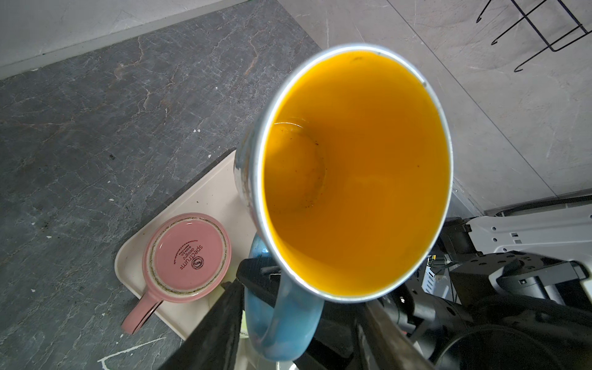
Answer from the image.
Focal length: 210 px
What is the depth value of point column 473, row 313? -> 0.155 meters.
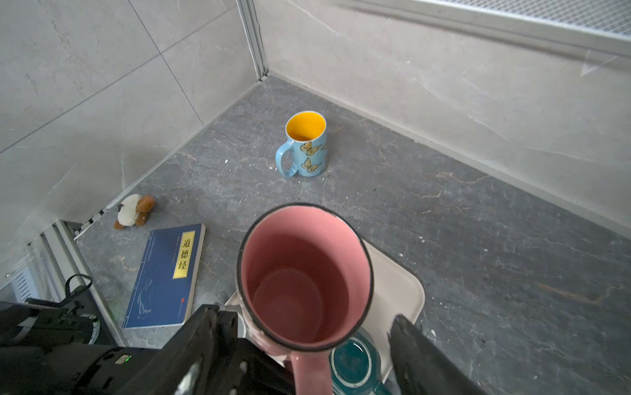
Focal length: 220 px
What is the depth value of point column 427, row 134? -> 0.550 meters.
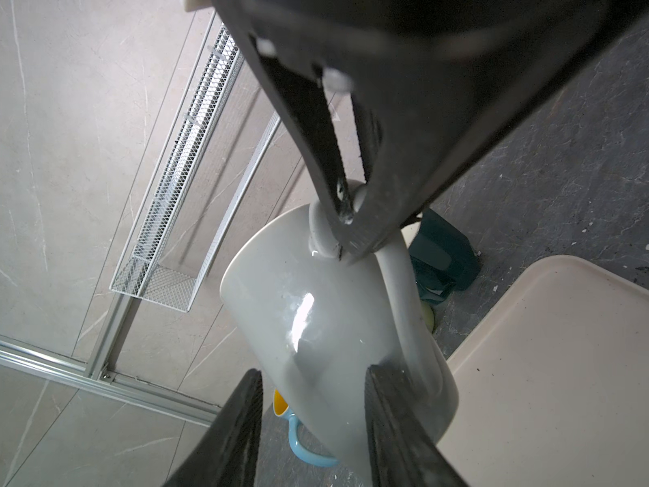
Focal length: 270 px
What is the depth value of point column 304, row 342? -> 0.119 meters.
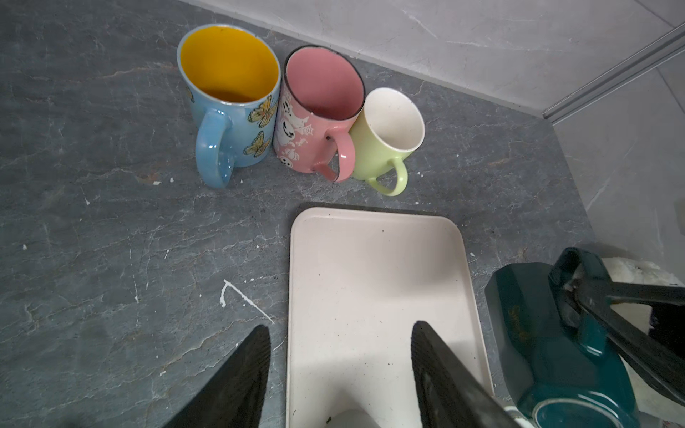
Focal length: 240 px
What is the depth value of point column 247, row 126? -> 0.230 meters.
